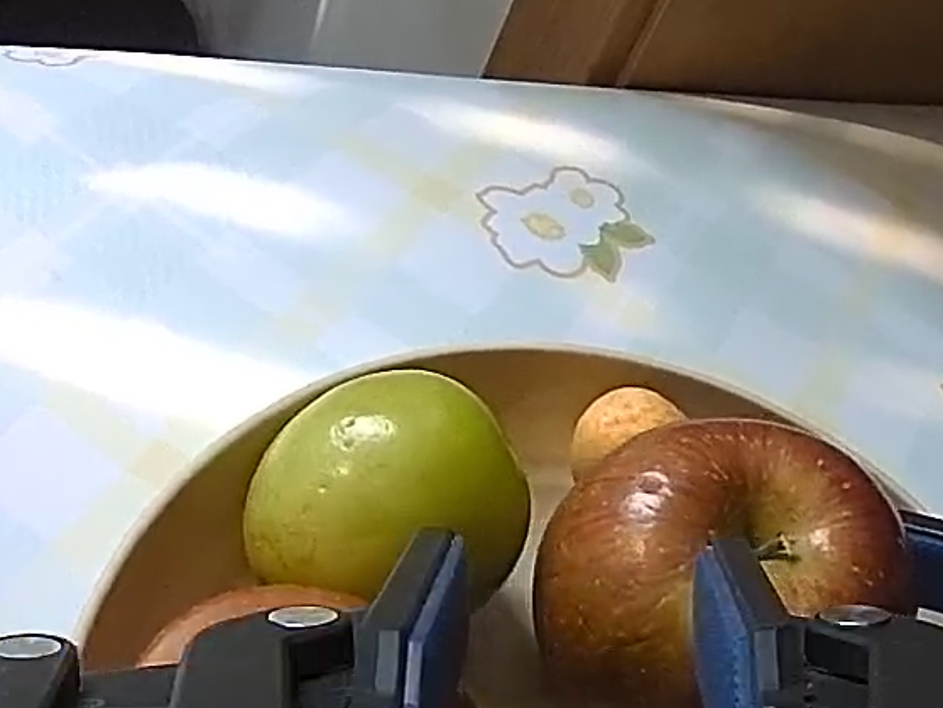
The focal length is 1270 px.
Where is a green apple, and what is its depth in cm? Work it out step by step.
Location: (387, 457)
Edges: (254, 475), (527, 491)
Size in pixels = √((527 − 254)² + (491 − 475)²) = 273 px
Real size ≈ 4.5 cm
Depth = focal length × real size / size in pixels = 1270 × 4.5 / 273 = 20.9 cm
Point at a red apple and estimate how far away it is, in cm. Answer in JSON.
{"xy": [612, 578], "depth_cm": 19.0}
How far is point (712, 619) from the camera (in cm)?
12.7
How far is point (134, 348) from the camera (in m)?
0.25
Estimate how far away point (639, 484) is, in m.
0.20
